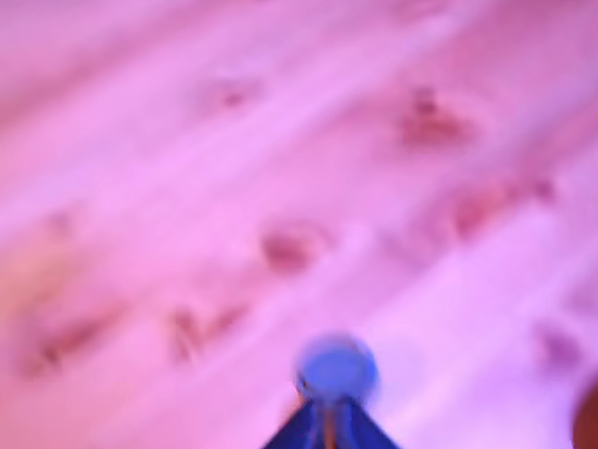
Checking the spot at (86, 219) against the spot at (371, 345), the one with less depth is the spot at (371, 345).
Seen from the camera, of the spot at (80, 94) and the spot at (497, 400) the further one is the spot at (80, 94).
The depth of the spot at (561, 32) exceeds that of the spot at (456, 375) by 6.6 inches.
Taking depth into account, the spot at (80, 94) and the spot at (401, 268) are 10.6 inches apart.
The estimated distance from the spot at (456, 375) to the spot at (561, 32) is 11.1 inches.
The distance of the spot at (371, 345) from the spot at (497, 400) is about 2.6 inches.
